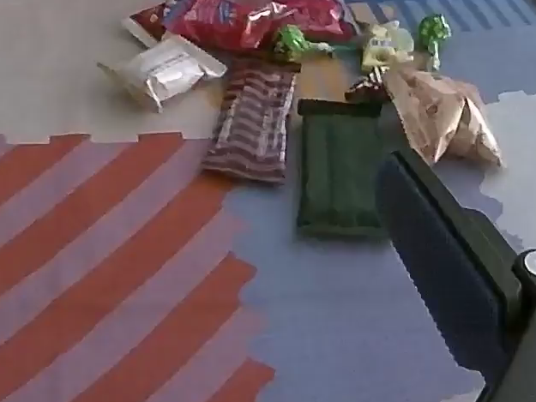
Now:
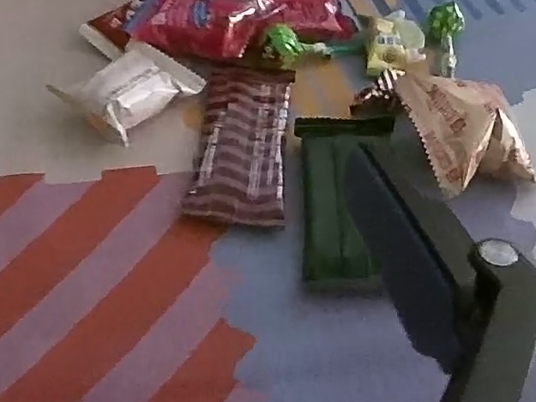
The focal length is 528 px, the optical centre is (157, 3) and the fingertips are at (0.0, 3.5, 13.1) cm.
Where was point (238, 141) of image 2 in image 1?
[251, 115]
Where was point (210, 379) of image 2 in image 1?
[218, 300]
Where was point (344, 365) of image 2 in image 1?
[331, 295]
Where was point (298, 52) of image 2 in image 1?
[304, 48]
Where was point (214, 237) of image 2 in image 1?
[228, 188]
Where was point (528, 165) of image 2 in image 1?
[495, 150]
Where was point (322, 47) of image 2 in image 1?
[325, 46]
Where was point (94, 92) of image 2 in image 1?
[136, 69]
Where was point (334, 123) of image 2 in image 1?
[331, 106]
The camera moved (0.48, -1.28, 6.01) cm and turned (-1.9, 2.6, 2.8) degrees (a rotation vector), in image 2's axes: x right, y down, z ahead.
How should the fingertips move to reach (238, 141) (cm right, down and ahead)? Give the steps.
Match in image 1: (251, 115)
Lens distortion: small
Corrected for the turn = (251, 115) rotated by (1.9, -2.6, -2.8) degrees = (231, 92)
Shift in y = 92 - 141 = -49 px
Pixels from centre = 92 - 3 = 89 px
Depth = (focal length · move down - pixels from centre · move ahead) / shift = (528 · (-1.28) - 89 · 6.01) / (-49) = (-675.84 - 534.89) / (-49) = -1210.73 / (-49) = 24.7 cm
Right of the camera ≈ 3.9 cm
Down from the camera ≈ 6.7 cm
From the fingertips = (right, down, depth) - fingertips = (3.9, 6.7, 24.7) - (0.0, 3.5, 13.1) = (3.9, 3.2, 11.6) cm
Would closing now pinch that exact spot? no
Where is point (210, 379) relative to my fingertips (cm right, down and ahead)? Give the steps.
Match in image 1: (218, 300)
Lens distortion: too large to triangulate
Depth by eye ≈ 16.2 cm
Right of the camera ≈ 2.0 cm
Down from the camera ≈ 14.2 cm
From the fingertips = (right, down, depth) - fingertips = (2.0, 14.2, 16.2) - (0.0, 3.5, 13.1) = (2.0, 10.7, 3.1) cm
Would closing now pinch that exact spot? no
